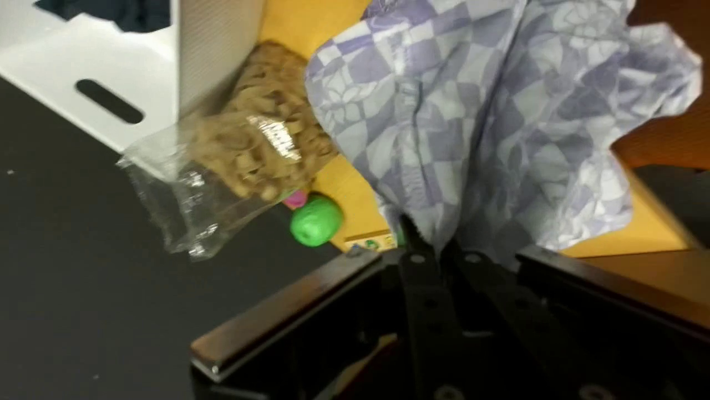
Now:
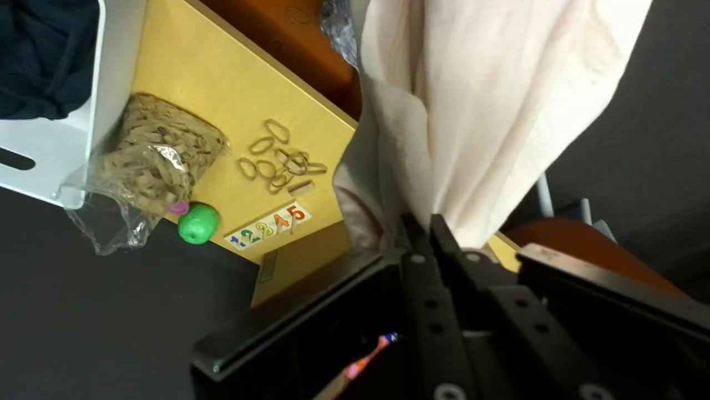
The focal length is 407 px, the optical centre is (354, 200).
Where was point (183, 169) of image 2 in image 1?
[293, 156]
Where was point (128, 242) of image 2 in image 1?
[189, 251]
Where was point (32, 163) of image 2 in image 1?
[138, 115]
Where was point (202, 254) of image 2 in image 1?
[316, 253]
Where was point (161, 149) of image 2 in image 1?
[266, 123]
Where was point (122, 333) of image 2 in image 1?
[204, 331]
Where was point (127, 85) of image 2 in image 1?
[253, 27]
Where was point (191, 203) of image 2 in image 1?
[311, 194]
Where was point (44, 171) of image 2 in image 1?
[151, 127]
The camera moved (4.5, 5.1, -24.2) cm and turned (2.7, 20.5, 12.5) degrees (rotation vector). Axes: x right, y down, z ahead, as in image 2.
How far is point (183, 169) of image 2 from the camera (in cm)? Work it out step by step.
Match in image 1: (293, 156)
Lens distortion: small
Corrected for the turn = (293, 156) rotated by (-2.7, -20.5, -12.5) degrees = (122, 204)
Disparity in x = 122 − 183 = -61 px
Pixels from centre = 122 − 354 = -232 px
Depth = (focal length × move right − pixels from centre × move ahead) / disparity = (407 × 4.5 − (-232) × (-24.2)) / (-61) = (1831.5 − 5614.4) / (-61) = -3782.9 / (-61) = 62.0 cm
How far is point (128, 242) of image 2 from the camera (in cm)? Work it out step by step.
Match in image 1: (189, 251)
Lens distortion: small
Corrected for the turn = (189, 251) rotated by (-2.7, -20.5, -12.5) degrees = (2, 348)
Disparity in x = 2 − 128 = -126 px
Pixels from centre = 2 − 354 = -352 px
Depth = (focal length × move right − pixels from centre × move ahead) / disparity = (407 × 4.5 − (-352) × (-24.2)) / (-126) = (1831.5 − 8518.4) / (-126) = -6686.9 / (-126) = 53.1 cm
